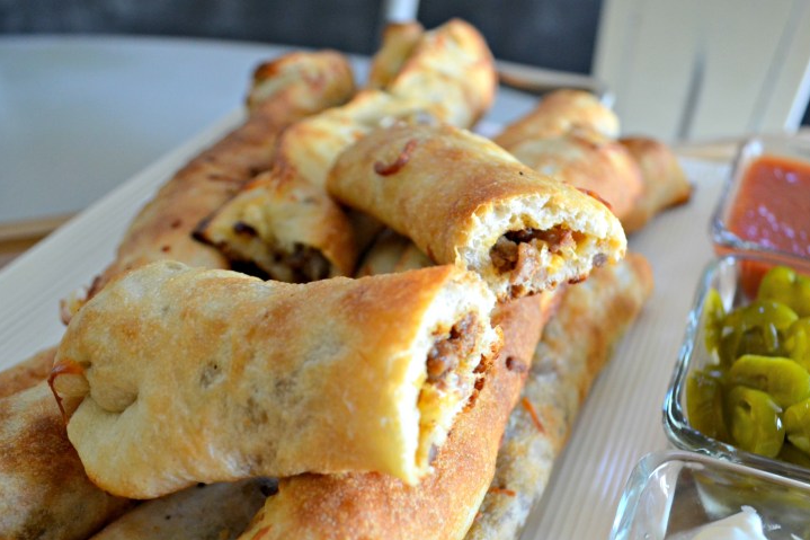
**Question:** Would the cut end of breadstick @ (453, 361) be farther from the viewpoint than the spot at (509, 466)?
1) Yes
2) No
**Answer:** 2) No

**Question:** Depth estimate for the stuffed breadstick @ (267, 373), please.
1) 5.9 cm
2) 3.0 cm
3) 11.6 cm
4) 22.8 cm
**Answer:** 4) 22.8 cm

**Question:** Find the depth of the spot at (237, 228).
1) 3.3 cm
2) 7.2 cm
3) 15.4 cm
4) 33.2 cm
**Answer:** 4) 33.2 cm

**Question:** What is the Euclidean distance between the cut end of breadstick @ (453, 361) and the stuffed breadstick @ (267, 373)?
1) 7.0 cm
2) 4.0 cm
3) 1.3 cm
4) 2.3 cm
**Answer:** 2) 4.0 cm

